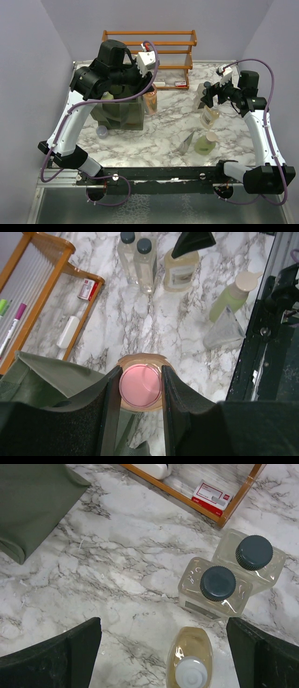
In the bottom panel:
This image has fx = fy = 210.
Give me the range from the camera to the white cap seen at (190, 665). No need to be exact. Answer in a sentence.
The distance from the camera to the white cap seen at (190, 665) is 20 centimetres.

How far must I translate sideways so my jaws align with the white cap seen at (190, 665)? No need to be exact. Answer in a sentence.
The lateral shift required before the jaws line up with the white cap seen at (190, 665) is 2 centimetres right.

